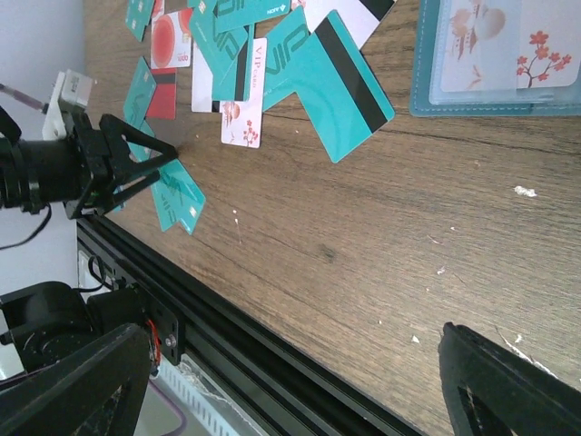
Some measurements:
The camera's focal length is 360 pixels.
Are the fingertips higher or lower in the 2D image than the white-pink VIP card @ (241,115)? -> Lower
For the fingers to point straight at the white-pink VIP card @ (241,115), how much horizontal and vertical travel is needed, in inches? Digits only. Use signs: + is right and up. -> (-1.8, 0.9)
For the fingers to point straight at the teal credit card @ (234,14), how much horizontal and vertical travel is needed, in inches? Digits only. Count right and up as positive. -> (-2.0, 4.0)
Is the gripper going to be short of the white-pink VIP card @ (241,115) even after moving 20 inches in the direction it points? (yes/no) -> No
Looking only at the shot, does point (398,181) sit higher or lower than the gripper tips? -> Higher
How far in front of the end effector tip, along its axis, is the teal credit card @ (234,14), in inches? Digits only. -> 10.4
